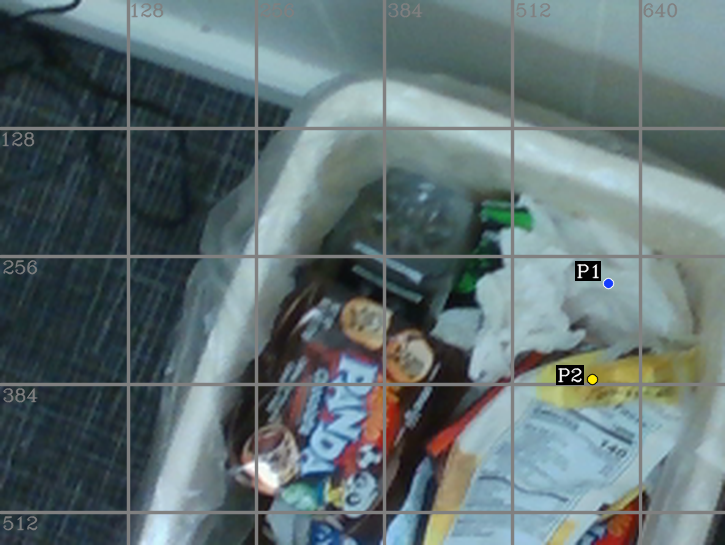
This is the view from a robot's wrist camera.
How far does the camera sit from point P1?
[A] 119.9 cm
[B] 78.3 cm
B
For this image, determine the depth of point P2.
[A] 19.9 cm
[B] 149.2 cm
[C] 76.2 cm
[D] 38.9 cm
C
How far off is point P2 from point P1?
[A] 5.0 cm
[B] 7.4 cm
A
